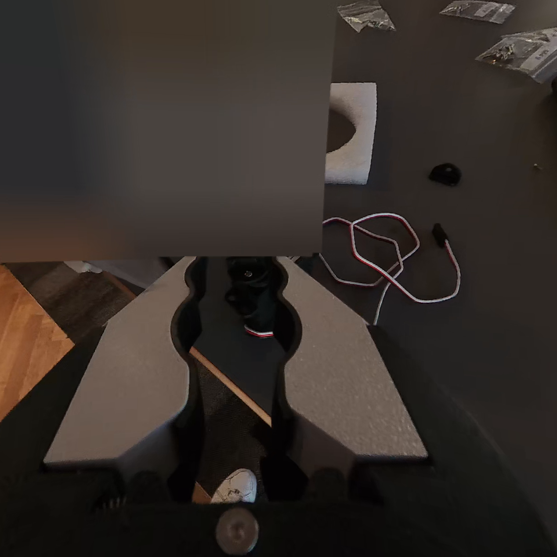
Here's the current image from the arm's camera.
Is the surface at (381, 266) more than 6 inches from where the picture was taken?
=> Yes
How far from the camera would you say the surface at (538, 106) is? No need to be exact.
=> 12 inches
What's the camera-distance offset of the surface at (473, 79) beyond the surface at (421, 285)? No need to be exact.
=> 5 inches
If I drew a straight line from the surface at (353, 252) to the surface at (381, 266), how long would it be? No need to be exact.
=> 1 inch
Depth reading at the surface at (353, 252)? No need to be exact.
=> 8 inches
